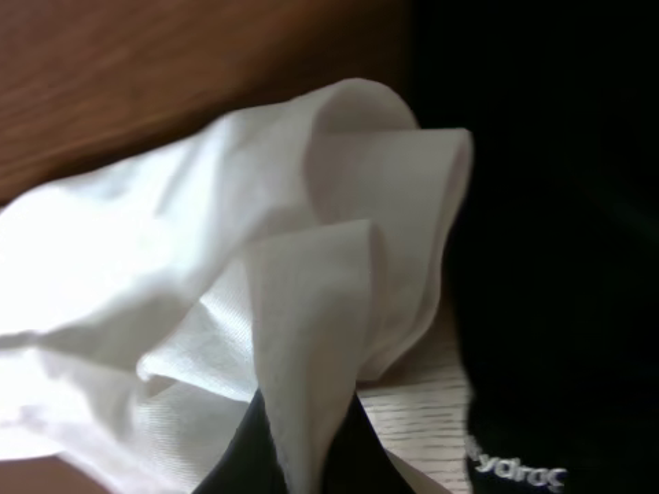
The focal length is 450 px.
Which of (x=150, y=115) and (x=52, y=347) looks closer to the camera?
(x=150, y=115)

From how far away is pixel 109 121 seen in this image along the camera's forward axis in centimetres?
19.2

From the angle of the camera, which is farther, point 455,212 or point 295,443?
point 455,212

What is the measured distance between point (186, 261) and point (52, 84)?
103 mm

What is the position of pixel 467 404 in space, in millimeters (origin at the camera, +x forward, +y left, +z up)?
(176, -54, -61)

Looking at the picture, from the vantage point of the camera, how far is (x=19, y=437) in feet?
0.828

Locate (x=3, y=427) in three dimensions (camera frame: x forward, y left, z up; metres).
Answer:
(0.253, 0.193, -0.107)

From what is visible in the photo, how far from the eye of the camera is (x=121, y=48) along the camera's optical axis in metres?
0.180

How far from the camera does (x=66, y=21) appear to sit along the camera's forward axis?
184 millimetres

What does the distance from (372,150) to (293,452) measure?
103mm

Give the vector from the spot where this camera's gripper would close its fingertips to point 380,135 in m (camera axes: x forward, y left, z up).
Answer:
(0.052, -0.022, 0.071)

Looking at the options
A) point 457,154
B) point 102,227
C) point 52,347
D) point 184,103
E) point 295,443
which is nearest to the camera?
point 295,443

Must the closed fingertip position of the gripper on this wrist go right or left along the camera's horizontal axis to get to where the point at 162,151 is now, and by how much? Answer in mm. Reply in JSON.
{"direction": "left", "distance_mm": 65}

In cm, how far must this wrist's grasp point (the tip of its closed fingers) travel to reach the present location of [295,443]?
3.1

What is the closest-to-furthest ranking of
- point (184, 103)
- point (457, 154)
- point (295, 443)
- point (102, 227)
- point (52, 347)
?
point (295, 443)
point (457, 154)
point (184, 103)
point (102, 227)
point (52, 347)

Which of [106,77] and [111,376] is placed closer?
[106,77]

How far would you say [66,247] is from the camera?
0.210 m

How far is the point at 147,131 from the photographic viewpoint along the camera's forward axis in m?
0.187

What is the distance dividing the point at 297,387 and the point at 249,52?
132 millimetres

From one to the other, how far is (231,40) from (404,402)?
16.0 centimetres

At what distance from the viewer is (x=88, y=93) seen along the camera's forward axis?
0.191 meters

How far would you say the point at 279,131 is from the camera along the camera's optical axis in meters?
0.146

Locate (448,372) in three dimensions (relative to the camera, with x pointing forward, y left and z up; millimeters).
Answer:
(178, -47, -50)

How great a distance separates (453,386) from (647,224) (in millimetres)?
88

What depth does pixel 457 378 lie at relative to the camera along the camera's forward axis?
177mm

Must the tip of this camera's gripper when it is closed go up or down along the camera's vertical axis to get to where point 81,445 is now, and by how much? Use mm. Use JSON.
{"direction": "down", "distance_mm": 71}

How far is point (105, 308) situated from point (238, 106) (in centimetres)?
12.1
